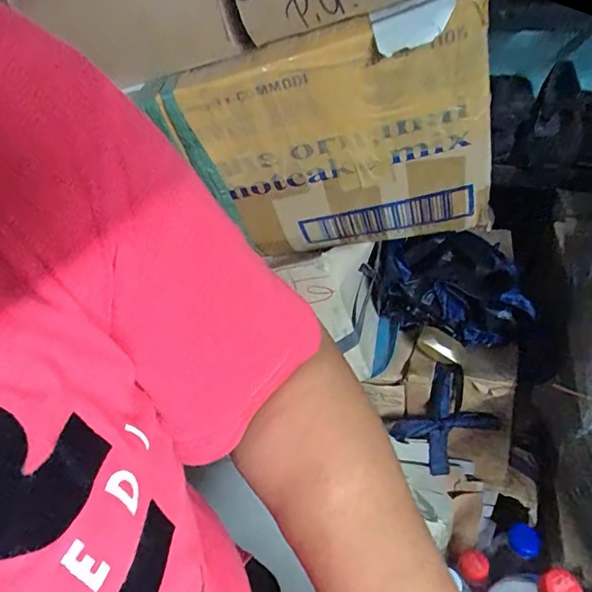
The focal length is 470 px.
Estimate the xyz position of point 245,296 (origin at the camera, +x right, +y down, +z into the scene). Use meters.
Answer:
(-0.026, 0.000, 0.245)

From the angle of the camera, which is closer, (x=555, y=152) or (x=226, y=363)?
(x=226, y=363)

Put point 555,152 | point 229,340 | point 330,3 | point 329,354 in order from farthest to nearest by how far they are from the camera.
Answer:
1. point 555,152
2. point 330,3
3. point 329,354
4. point 229,340

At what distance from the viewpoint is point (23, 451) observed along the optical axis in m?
0.130

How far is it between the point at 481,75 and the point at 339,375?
0.711 ft

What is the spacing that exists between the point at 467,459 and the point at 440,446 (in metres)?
0.051

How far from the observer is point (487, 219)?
1.467 ft

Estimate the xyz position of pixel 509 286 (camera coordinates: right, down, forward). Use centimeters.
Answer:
(21.7, -0.9, 48.3)

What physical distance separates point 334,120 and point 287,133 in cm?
4.0

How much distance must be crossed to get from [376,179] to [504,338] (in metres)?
0.243

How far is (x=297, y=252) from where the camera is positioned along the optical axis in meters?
0.489

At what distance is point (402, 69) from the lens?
1.066 feet

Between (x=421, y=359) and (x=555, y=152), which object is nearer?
(x=421, y=359)

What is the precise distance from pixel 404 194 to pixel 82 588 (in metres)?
0.366

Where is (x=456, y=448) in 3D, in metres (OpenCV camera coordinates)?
(0.182, 0.173, 0.543)

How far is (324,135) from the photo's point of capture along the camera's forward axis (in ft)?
1.232

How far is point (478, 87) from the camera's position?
330 millimetres

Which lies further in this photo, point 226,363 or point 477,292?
point 477,292

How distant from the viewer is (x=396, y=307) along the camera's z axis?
1.872ft

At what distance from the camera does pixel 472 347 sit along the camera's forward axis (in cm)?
53.5

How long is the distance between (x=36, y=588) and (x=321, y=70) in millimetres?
326

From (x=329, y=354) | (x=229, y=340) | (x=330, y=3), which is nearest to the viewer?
(x=229, y=340)

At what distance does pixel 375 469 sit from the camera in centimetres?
24.4
